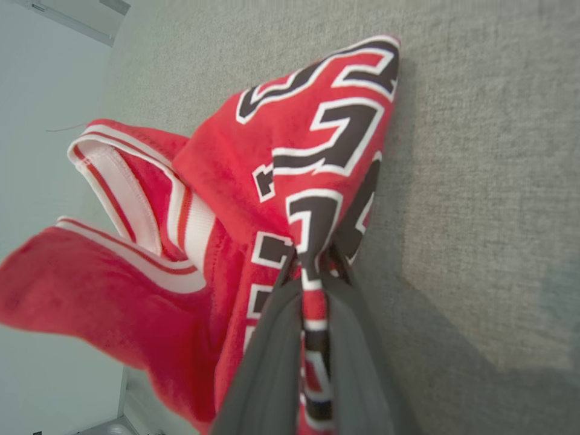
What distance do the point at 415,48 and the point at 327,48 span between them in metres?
0.044

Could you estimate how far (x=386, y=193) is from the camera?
11.1cm

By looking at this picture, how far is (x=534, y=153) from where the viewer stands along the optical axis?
8.2cm

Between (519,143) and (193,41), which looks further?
(193,41)

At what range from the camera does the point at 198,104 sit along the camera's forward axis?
0.211 meters

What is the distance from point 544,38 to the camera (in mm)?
82

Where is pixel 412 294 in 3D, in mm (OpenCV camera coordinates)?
(43, 27, 103)

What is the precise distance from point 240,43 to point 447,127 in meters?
0.146

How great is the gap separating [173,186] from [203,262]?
0.040 metres

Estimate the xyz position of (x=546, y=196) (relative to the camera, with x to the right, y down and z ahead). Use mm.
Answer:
(72, -6, 79)

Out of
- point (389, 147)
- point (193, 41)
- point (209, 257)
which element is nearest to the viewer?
point (389, 147)

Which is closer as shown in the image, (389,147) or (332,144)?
(332,144)

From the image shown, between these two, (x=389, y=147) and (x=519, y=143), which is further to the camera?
(x=389, y=147)

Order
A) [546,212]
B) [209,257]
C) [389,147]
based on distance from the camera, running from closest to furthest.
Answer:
[546,212], [389,147], [209,257]

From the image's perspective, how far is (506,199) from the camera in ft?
0.281

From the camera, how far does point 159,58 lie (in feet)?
0.898

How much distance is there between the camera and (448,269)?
95 mm

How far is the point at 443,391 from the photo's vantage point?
95 millimetres

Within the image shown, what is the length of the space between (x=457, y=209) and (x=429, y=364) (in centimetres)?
5.3

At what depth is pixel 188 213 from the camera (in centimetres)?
14.4

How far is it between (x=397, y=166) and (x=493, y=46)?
0.048 meters

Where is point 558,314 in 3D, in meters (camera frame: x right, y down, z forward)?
(0.073, 0.027, 0.076)

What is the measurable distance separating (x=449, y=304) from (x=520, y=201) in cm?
3.8
